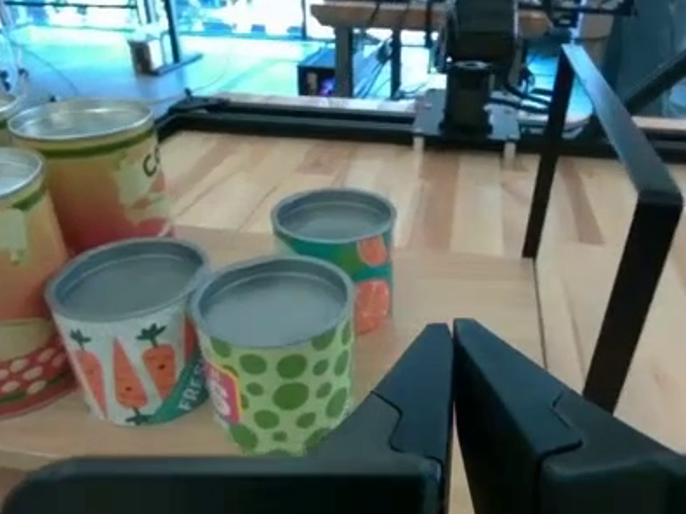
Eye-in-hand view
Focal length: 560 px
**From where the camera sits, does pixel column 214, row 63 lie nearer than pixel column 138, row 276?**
no

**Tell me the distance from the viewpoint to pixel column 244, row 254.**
0.387 metres

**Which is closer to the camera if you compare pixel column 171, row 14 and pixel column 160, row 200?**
pixel column 160, row 200

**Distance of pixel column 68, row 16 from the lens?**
3.996 metres

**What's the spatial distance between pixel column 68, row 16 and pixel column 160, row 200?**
4.381 metres

